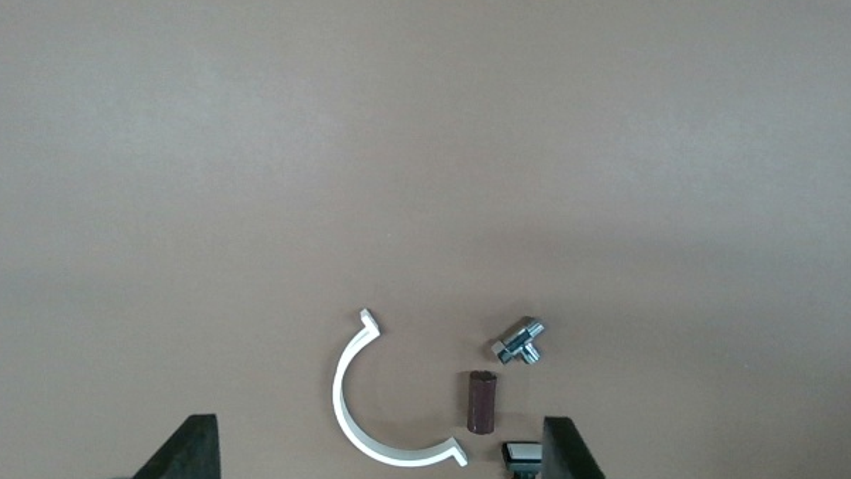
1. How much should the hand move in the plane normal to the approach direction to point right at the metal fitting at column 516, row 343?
11.6 cm to the right; 8.3 cm down
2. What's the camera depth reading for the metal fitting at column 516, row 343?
~57.8 cm
